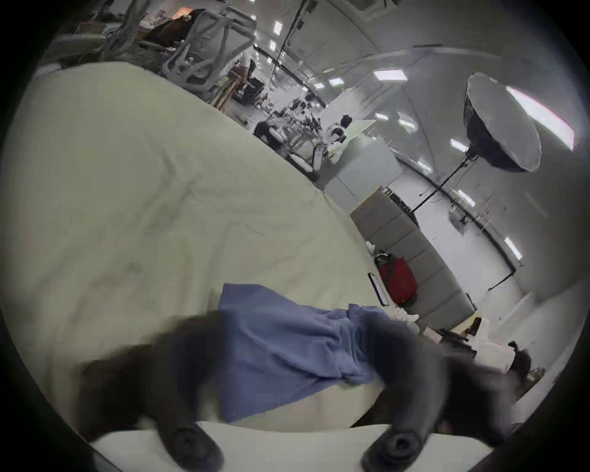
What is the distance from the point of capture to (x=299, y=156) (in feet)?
9.958

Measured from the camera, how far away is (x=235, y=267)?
0.217m

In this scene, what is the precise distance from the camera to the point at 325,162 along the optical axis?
3.717 metres

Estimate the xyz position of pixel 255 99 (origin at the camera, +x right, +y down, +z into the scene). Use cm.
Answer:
(-154.5, -529.4, 527.6)

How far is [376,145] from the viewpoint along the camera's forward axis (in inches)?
109.16

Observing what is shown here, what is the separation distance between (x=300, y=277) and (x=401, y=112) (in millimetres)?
8168

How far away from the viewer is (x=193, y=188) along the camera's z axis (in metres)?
0.245

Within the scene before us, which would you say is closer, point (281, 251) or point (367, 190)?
point (281, 251)

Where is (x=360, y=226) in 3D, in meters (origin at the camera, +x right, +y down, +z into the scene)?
(0.490, -0.075, 1.269)

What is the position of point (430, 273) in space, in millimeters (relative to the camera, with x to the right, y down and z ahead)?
(759, 210, 783)

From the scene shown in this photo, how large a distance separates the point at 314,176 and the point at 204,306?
312.9cm

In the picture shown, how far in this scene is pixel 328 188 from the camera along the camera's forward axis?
3359 millimetres

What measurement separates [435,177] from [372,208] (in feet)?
24.386

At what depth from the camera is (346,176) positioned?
10.482ft

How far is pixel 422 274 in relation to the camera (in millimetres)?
815

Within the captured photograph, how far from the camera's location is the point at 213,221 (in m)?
0.238

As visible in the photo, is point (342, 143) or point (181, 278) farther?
point (342, 143)

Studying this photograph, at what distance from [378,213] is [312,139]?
2751mm

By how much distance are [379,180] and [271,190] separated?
341.6 centimetres

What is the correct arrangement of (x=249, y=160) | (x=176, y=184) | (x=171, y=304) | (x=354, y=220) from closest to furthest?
(x=171, y=304)
(x=176, y=184)
(x=249, y=160)
(x=354, y=220)

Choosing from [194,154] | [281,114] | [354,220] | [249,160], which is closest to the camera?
[194,154]

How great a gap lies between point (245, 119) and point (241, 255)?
4775mm

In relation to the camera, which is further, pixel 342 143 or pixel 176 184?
pixel 342 143
